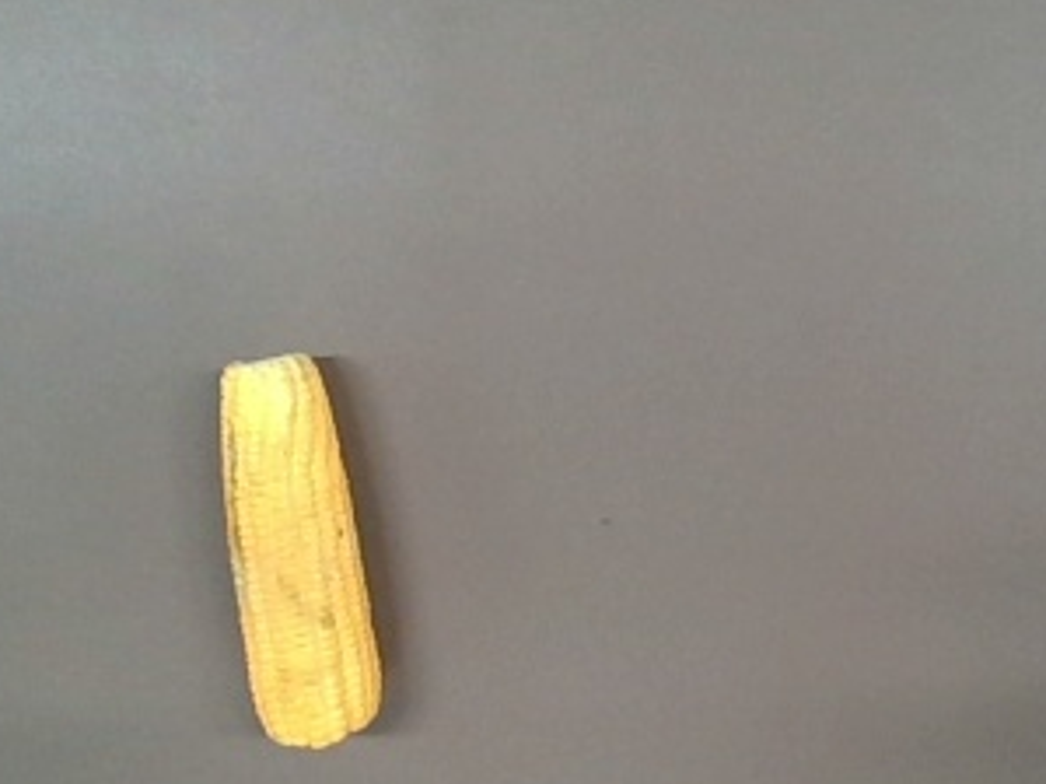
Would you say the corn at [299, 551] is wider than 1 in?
Yep

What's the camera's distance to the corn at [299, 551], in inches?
Approximately 20.6 in

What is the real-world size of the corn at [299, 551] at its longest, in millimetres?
Approximately 152 mm

